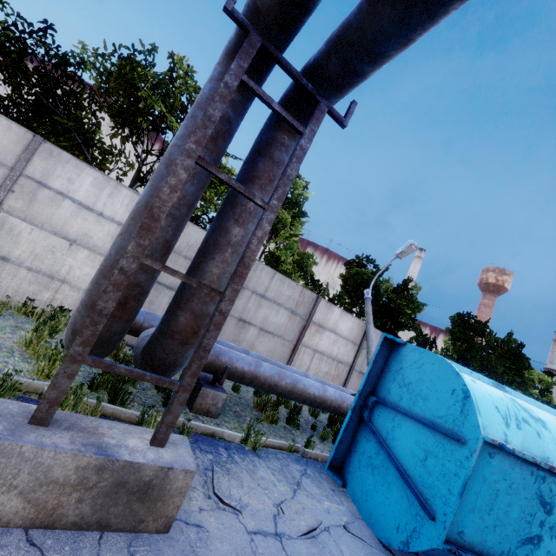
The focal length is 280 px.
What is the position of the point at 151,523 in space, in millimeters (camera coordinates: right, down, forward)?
(-1126, 2186, 2477)

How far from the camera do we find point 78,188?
6.70 meters

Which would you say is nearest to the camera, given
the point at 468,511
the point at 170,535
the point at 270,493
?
the point at 170,535

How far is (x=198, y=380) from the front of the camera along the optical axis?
5.59 m

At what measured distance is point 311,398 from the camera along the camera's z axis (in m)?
6.48

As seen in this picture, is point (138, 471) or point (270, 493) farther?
point (270, 493)

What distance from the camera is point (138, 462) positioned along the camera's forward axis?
240 centimetres

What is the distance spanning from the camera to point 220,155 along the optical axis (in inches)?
135

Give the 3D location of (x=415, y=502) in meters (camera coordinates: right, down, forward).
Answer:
(1.82, 2.97, 3.67)

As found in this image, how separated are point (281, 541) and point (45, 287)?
7.02m

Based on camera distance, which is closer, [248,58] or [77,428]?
[77,428]

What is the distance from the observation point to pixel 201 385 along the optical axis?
5.36m

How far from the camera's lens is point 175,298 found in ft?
11.0

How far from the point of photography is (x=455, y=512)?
326 centimetres

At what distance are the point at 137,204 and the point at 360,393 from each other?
15.9ft

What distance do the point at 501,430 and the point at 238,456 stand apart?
3711mm

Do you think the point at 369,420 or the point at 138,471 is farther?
the point at 369,420

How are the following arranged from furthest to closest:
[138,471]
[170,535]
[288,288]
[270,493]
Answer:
[288,288] → [270,493] → [170,535] → [138,471]

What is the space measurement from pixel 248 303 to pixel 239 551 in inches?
250

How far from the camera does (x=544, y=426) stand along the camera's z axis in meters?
3.80

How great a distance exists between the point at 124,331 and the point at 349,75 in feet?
12.1

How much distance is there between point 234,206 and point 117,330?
1.96 metres

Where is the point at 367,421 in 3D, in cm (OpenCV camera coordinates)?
(163, 261, 505)
